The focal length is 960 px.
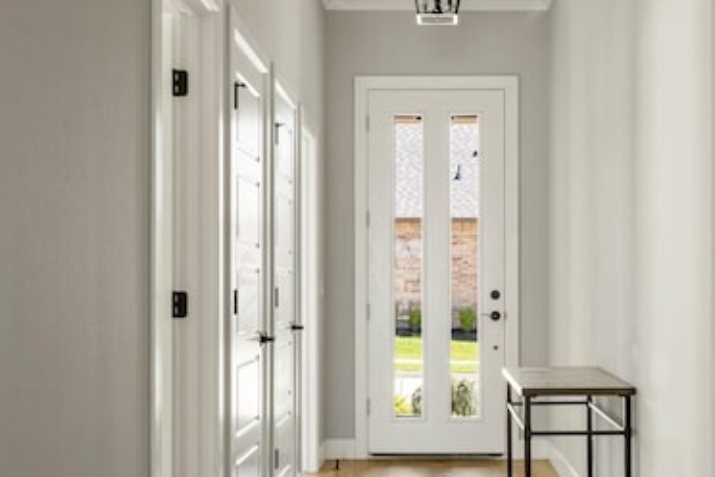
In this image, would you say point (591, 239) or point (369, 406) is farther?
point (369, 406)

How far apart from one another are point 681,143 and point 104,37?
67.5 inches

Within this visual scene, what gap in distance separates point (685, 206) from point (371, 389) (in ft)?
11.8

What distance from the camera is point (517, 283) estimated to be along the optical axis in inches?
238

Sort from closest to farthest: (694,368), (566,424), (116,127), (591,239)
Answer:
(116,127)
(694,368)
(591,239)
(566,424)

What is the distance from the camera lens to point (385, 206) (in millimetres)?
6185

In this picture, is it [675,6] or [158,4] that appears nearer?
[158,4]

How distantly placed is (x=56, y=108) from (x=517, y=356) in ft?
15.0

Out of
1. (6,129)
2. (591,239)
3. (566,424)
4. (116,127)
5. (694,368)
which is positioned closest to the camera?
(6,129)

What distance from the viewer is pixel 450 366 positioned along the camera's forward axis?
6.10m

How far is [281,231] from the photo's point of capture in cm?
481

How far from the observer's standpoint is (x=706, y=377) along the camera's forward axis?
8.59ft

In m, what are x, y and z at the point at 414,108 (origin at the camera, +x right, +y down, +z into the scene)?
(0.37, -0.83, 6.19)

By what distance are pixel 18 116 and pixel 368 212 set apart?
4534 mm

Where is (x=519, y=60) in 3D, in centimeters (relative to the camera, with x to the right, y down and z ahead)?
(105, -115, 617)

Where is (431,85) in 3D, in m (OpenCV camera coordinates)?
(0.48, -0.98, 6.18)

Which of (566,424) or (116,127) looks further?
(566,424)

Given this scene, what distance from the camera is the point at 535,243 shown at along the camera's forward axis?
608 centimetres

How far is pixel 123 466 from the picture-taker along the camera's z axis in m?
2.24

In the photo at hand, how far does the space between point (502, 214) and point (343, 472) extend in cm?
190

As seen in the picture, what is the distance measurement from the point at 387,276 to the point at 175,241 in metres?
3.14

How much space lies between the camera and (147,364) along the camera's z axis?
7.89 ft

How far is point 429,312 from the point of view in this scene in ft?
20.1
